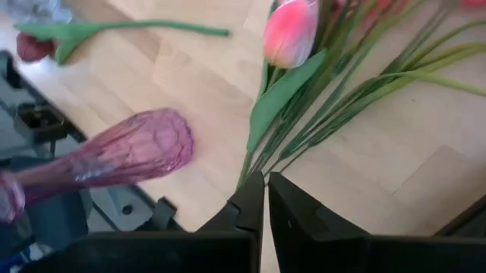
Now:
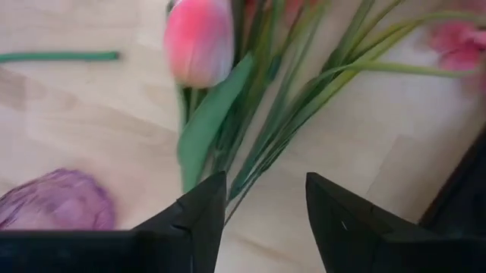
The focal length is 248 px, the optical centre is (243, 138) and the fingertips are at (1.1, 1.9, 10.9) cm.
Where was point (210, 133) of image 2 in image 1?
[279, 105]
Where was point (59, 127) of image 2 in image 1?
[174, 77]
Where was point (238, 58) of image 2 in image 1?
[315, 51]
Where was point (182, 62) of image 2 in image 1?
[273, 47]
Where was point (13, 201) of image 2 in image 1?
[138, 121]
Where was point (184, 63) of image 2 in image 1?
[274, 48]
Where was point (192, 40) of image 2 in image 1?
[285, 32]
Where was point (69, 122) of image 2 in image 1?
[181, 76]
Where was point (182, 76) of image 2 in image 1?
[270, 58]
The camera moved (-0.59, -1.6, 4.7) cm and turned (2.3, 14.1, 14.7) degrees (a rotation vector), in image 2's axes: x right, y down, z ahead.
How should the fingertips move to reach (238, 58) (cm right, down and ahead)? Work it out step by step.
Match in image 1: (315, 51)
Lens distortion: small
Without the rotation = (315, 51) rotated by (-2.3, -14.1, -14.7) degrees = (230, 57)
Disparity in x = 230 - 238 = -8 px, too small to triangulate
Depth ≈ 13.3 cm
Right of the camera = (x - centre x) × depth / focal length = (238 - 243) × 13.3 / 248 = -0.3 cm
Down from the camera = (y - centre y) × depth / focal length = (58 - 138) × 13.3 / 248 = -4.3 cm
Offset = (right, down, depth) - fingertips = (-0.3, -4.3, 13.3) - (1.1, 1.9, 10.9) = (-1.4, -6.2, 2.4) cm
Is that point where the fingertips would close? no
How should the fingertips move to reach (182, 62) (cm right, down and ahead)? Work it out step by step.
Match in image 1: (273, 47)
Lens distortion: small
Without the rotation = (273, 47) rotated by (-2.3, -14.1, -14.7) degrees = (189, 60)
Disparity in x = 189 - 182 = 7 px, too small to triangulate
Depth ≈ 9.9 cm
Right of the camera = (x - centre x) × depth / focal length = (182 - 243) × 9.9 / 248 = -2.4 cm
Down from the camera = (y - centre y) × depth / focal length = (62 - 138) × 9.9 / 248 = -3.0 cm
Offset = (right, down, depth) - fingertips = (-2.4, -3.0, 9.9) - (1.1, 1.9, 10.9) = (-3.5, -4.9, -1.0) cm
Is that point where the fingertips would close? no
